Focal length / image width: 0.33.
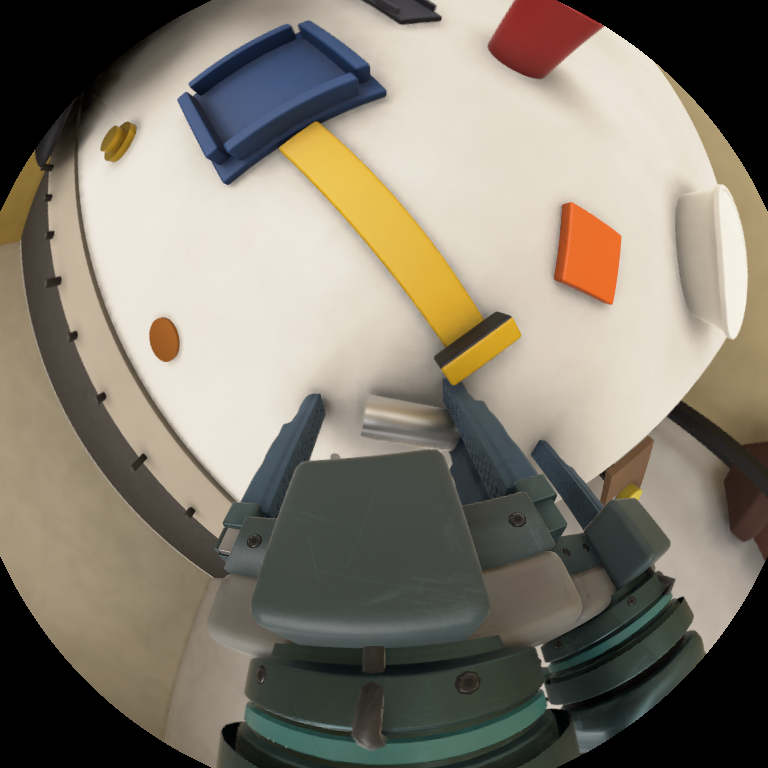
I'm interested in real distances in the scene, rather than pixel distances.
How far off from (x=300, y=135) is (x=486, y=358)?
0.174 metres

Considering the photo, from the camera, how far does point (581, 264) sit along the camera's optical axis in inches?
4.77

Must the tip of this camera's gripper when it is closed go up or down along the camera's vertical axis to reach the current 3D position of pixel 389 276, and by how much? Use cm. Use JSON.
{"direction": "up", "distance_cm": 7.1}

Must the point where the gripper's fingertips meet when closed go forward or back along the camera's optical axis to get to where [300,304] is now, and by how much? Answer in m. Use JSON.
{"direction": "back", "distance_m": 0.025}

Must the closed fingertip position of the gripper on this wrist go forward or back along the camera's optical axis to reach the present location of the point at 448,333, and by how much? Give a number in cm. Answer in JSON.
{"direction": "back", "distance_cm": 2.4}

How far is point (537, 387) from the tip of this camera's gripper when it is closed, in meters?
0.118

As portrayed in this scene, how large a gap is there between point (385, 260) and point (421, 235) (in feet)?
0.082

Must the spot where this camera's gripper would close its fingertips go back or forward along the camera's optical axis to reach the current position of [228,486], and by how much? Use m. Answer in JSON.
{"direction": "forward", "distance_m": 0.035}

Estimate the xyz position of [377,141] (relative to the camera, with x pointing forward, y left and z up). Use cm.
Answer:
(10.3, 0.4, 14.6)

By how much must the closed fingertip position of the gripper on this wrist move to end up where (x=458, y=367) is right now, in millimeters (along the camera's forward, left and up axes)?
(-37, -41, 17)

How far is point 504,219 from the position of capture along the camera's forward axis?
12.3cm

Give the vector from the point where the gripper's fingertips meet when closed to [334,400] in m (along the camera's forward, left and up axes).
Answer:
(0.000, 0.032, -0.003)

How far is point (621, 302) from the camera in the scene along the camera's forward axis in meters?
0.140

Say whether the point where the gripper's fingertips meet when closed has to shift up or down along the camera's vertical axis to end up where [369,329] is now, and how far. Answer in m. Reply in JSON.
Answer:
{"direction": "up", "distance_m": 0.042}

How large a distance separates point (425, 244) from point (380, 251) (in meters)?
0.025

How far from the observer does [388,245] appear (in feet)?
0.408

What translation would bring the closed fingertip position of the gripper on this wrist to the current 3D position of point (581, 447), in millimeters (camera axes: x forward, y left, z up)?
(28, -201, -56)

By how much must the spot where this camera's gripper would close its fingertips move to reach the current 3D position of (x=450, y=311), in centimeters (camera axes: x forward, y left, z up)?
(-2.9, -4.0, 5.1)

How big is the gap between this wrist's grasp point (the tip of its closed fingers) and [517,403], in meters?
0.102

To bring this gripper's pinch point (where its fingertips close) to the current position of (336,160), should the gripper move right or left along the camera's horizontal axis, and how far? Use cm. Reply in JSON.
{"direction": "left", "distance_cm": 2.6}
